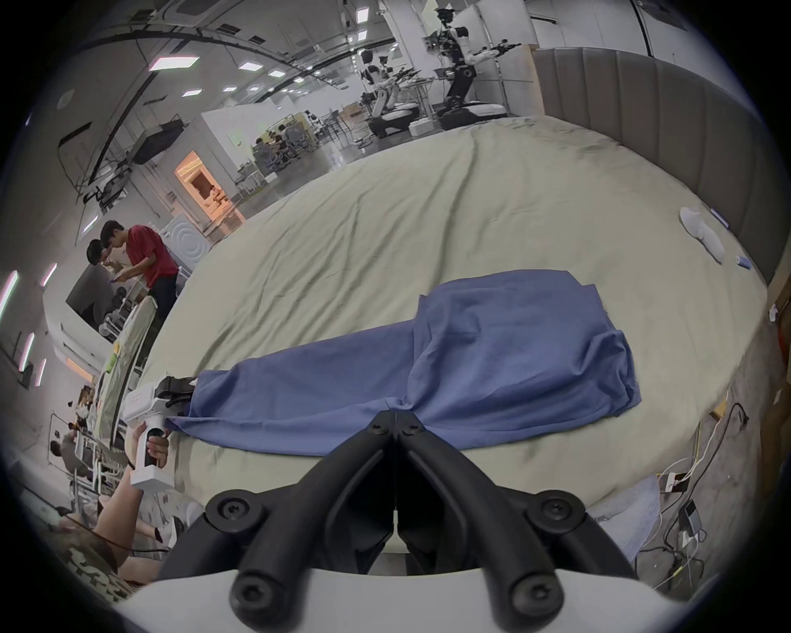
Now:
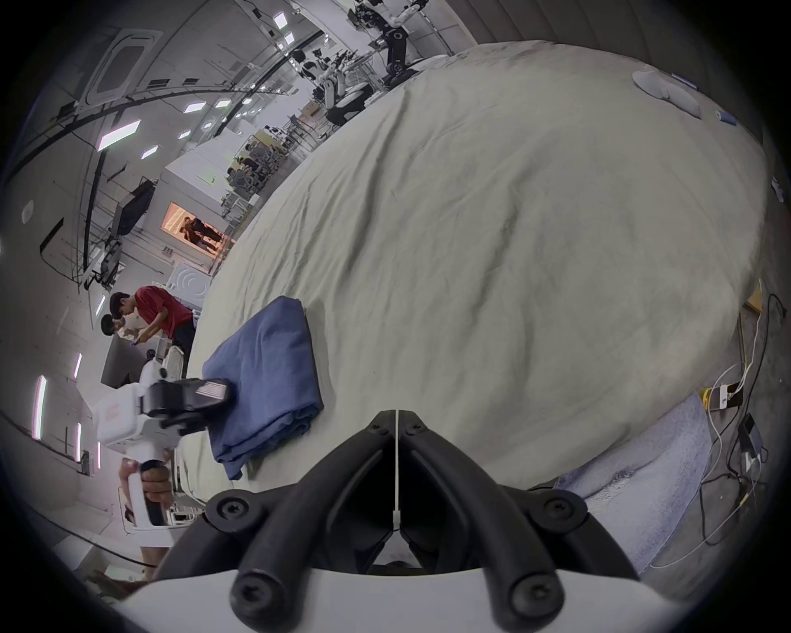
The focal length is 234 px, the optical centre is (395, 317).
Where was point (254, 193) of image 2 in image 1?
[273, 172]
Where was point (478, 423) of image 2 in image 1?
[528, 475]
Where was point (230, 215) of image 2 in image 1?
[243, 184]
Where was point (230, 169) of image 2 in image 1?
[259, 140]
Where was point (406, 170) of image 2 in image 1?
[481, 236]
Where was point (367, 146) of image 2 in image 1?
[434, 185]
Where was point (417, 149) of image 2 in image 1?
[491, 217]
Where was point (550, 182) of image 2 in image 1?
[602, 303]
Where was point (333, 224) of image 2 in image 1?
[395, 257]
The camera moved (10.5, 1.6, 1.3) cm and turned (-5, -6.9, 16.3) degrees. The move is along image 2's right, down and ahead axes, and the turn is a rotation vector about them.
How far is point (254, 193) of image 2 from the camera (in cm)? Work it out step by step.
Same point in image 1: (273, 172)
Lens distortion: too large to triangulate
Depth by eye ≈ 482.4 cm
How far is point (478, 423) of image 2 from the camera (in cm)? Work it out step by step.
Same point in image 1: (528, 475)
Lens distortion: too large to triangulate
Depth by eye ≈ 12.1 cm
